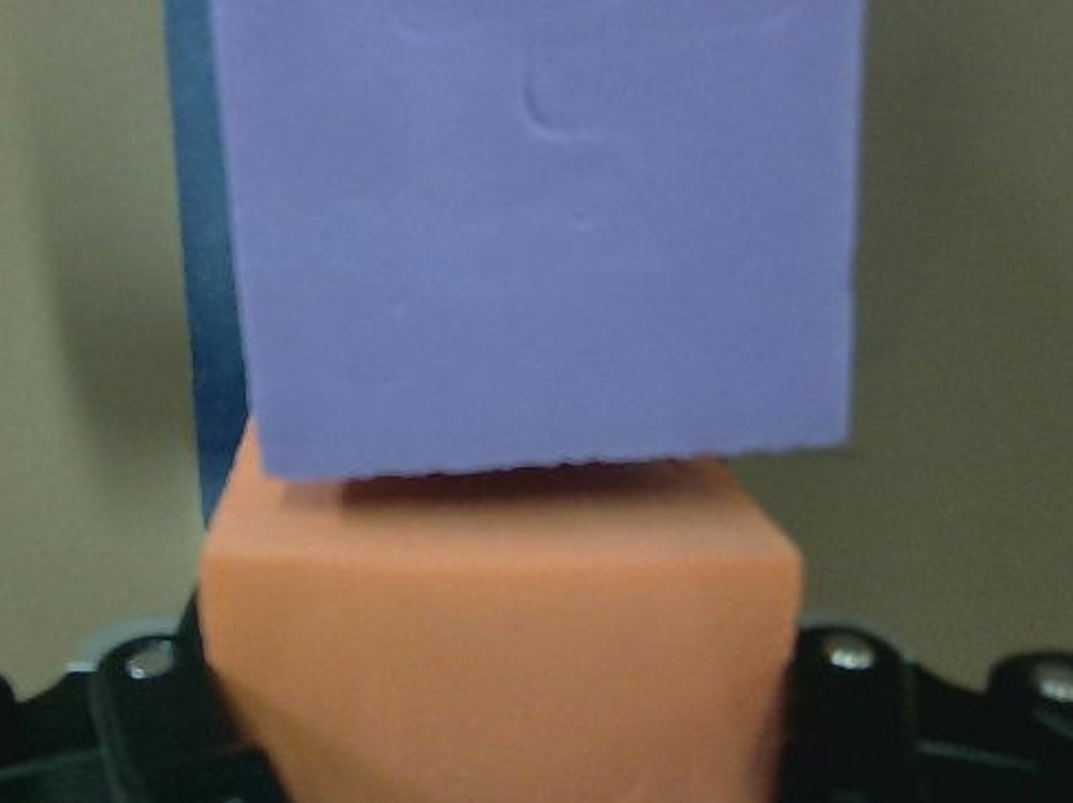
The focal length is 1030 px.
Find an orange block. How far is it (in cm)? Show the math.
Pixel: (532, 648)
Opposite edges: (204, 625), (786, 666)
Span in the image = sqrt((786 - 204)^2 + (666 - 625)^2) = 583 px
Physical span ≈ 5.9 cm
Depth = focal length * physical span / span in the image = 1030 * 5.9 / 583 = 10.4 cm
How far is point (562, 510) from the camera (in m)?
0.11
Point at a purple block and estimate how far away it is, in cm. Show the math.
Pixel: (540, 53)
Opposite edges: (228, 165), (856, 114)
Span in the image = sqrt((856 - 228)^2 + (165 - 114)^2) = 630 px
Physical span ≈ 5.4 cm
Depth = focal length * physical span / span in the image = 1030 * 5.4 / 630 = 8.8 cm
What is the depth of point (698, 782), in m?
0.10
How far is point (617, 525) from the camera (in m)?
0.10
